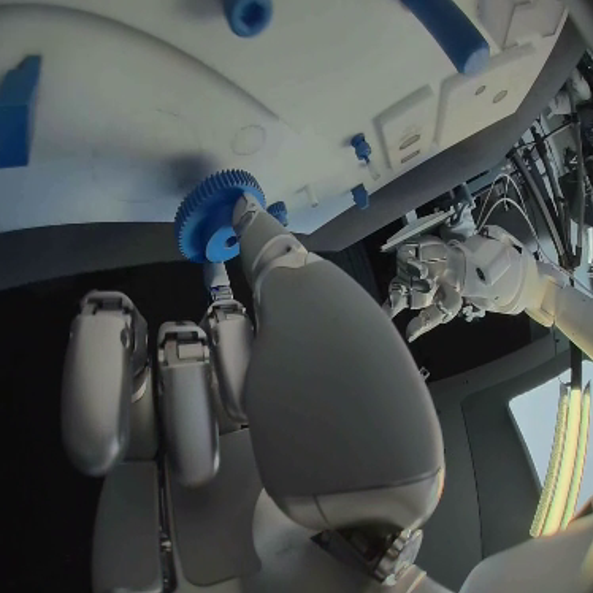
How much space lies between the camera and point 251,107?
0.316 ft

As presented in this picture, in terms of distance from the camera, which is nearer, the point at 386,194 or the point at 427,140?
the point at 427,140

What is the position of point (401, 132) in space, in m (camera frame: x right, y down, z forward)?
(0.098, -0.118, 0.161)

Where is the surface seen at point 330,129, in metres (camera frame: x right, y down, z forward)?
(0.027, -0.100, 0.142)

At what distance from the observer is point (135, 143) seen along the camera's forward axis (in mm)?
76

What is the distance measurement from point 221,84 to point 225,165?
5.6 cm

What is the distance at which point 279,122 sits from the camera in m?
0.117

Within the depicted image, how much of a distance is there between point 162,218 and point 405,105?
204mm

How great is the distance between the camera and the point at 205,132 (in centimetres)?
9.7

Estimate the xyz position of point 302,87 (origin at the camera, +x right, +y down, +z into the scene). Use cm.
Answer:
(0.5, -8.7, 9.2)

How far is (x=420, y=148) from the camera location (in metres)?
0.202

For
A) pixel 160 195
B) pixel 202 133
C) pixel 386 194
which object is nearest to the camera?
pixel 202 133

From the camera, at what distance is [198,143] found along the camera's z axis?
0.101 metres

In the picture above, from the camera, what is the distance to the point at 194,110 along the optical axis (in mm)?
81

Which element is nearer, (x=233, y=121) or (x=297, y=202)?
(x=233, y=121)

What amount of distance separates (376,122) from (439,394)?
3001mm

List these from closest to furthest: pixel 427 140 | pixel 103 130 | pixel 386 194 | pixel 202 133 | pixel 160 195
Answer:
pixel 103 130, pixel 202 133, pixel 160 195, pixel 427 140, pixel 386 194

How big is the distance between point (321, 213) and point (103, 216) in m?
0.264

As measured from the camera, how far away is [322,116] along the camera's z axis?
12.5 centimetres

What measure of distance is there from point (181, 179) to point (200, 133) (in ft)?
0.113

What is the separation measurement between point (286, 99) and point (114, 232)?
0.460 ft

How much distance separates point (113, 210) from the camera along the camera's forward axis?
0.102 meters
